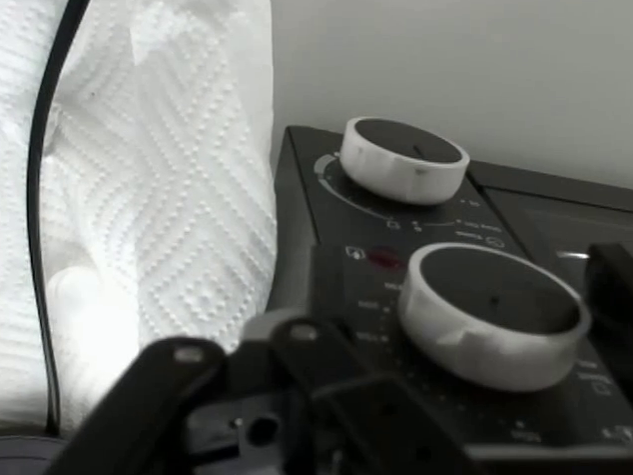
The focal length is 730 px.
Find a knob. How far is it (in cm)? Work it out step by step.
Location: (492, 315)
Endpoints: (402, 288), (576, 346)
Apparent span = √((576 − 402)² + (346 − 288)²) = 183 px
Physical span ≈ 3.9 cm
Depth = focal length × physical span ÷ apparent span = 730 × 3.9 ÷ 183 = 15.6 cm
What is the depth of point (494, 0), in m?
0.307
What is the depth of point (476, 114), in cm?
32.5
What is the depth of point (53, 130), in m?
0.281
